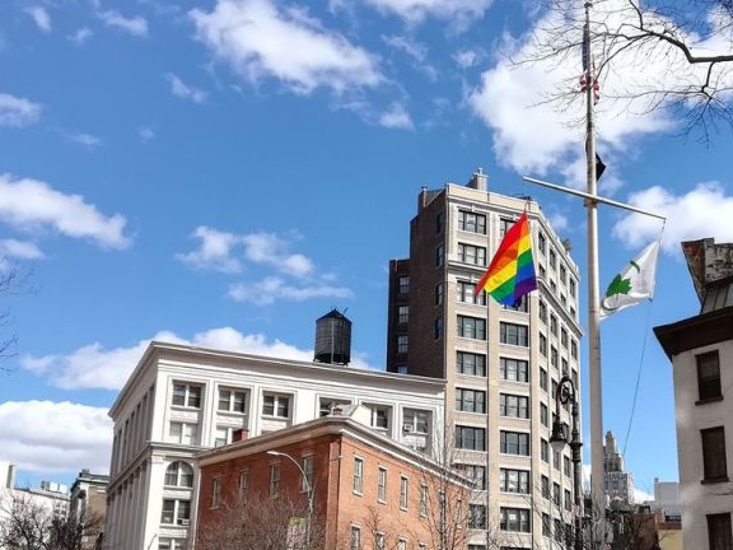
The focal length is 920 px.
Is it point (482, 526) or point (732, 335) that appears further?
point (482, 526)

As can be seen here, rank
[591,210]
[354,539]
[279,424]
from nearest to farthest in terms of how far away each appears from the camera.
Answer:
[591,210] < [354,539] < [279,424]

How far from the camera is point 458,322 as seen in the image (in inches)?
3098

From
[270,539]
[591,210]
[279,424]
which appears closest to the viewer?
[591,210]

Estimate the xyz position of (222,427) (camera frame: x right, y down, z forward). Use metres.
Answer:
(-10.56, 11.19, 67.94)

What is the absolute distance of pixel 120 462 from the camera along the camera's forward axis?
8026 cm

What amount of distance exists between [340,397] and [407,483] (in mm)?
22694

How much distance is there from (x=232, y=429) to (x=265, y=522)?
32.3 metres

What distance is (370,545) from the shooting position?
4277 centimetres

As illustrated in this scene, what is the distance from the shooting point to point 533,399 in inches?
3064

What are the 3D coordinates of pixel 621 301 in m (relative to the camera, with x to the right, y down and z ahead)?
(5.59, 0.57, 19.98)

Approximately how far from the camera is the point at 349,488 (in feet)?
142

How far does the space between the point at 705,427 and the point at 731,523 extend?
3.73 meters

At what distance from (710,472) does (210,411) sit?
42.1 metres

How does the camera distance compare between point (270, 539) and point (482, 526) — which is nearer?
point (270, 539)

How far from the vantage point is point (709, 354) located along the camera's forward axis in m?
34.7

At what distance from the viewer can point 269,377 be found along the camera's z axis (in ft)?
230

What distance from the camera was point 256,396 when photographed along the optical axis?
69.3m

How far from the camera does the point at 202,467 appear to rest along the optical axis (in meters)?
52.7

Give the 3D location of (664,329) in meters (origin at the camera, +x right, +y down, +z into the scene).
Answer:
(11.82, 2.14, 35.94)

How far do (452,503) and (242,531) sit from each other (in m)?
9.10

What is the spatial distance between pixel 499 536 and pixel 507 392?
1378cm

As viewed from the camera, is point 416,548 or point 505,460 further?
point 505,460
